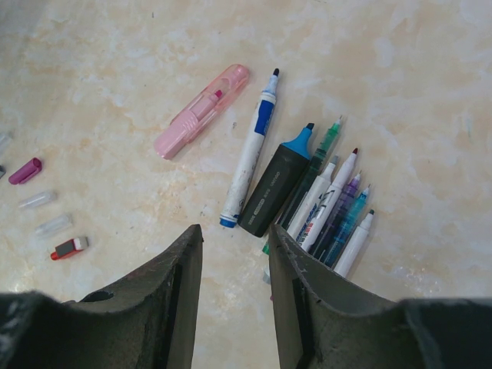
Fingertips: closer than 34 centimeters to the pink highlighter at (218,95)?

yes

Fingertips: closer than 80 centimeters to the magenta cap at (30,169)?

yes

Fingertips: closer than 8 centimeters to the pen at (236,195)?

no

